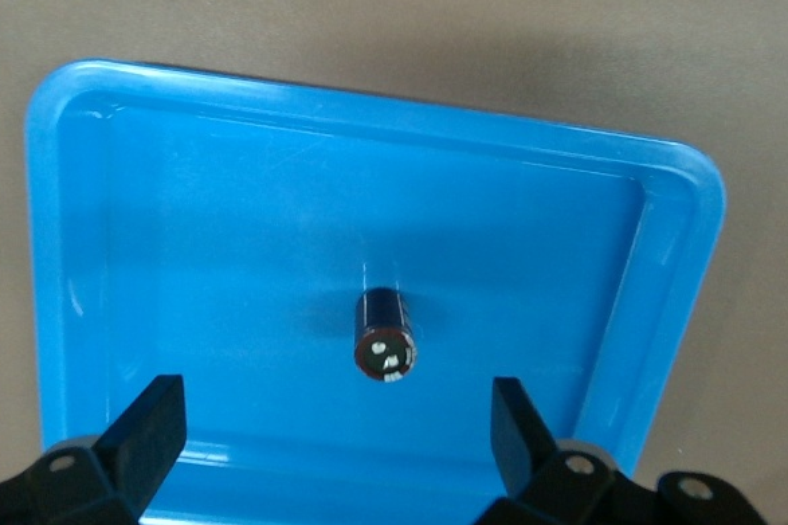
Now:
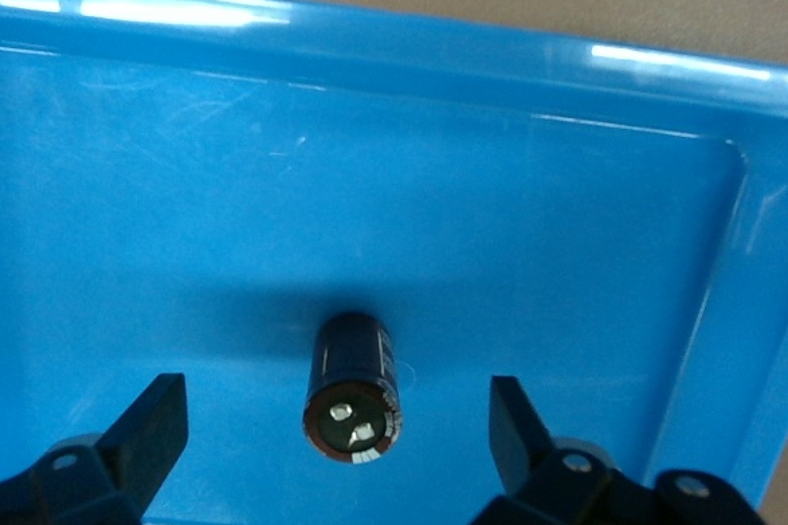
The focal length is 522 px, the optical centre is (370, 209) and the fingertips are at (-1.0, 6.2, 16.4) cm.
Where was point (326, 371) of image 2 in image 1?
[367, 322]
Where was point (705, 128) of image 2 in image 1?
[620, 172]
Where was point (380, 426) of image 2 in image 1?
[402, 357]
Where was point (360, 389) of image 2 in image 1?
[391, 334]
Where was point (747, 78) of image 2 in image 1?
[651, 148]
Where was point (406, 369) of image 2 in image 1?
[417, 328]
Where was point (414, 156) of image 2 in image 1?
[427, 185]
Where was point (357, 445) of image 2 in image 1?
[388, 369]
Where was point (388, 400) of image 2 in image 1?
[408, 341]
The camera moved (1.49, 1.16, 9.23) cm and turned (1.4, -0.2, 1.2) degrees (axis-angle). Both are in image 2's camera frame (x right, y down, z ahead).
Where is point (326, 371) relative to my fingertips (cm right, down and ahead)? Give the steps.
In image 1: (367, 322)
Lens distortion: small
With the camera's turn undone = (367, 322) rotated by (-1.4, 0.2, -1.2) degrees = (371, 335)
Parallax in x = 371 - 326 = 45 px
Pixels from centre = 371 - 370 = 1 px
Depth = (focal length · move right - pixels from centre · move ahead) / parallax = (522 · 1.49 - 1 · 9.23) / 45 = (777.78 - 9.23) / 45 = 768.55 / 45 = 17.1 cm
Right of the camera = (x - centre x) · depth / focal length = (326 - 370) · 17.1 / 522 = -1.4 cm
Down from the camera = (y - centre y) · depth / focal length = (371 - 209) · 17.1 / 522 = 5.3 cm
From the fingertips = (right, down, depth) - fingertips = (-1.4, 5.3, 17.1) - (-1.0, 6.2, 16.4) = (-0.4, -0.9, 0.7) cm
Between the fingers? maybe
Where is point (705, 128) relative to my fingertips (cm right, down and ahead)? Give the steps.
In image 1: (620, 172)
Lens distortion: small
With the camera's turn undone = (620, 172) rotated by (-1.4, 0.2, -1.2) degrees = (621, 180)
Parallax in x = 621 - 705 = -84 px
Pixels from centre = 621 - 370 = 251 px
Depth = (focal length · move right - pixels from centre · move ahead) / parallax = (522 · 1.49 - 251 · 9.23) / (-84) = (777.78 - 2316.73) / (-84) = -1538.95 / (-84) = 18.3 cm
Right of the camera ≈ 11.9 cm
Down from the camera ≈ -2.9 cm
From the fingertips = (right, down, depth) - fingertips = (11.9, -2.9, 18.3) - (-1.0, 6.2, 16.4) = (12.9, -9.1, 1.9) cm
Between the fingers? no
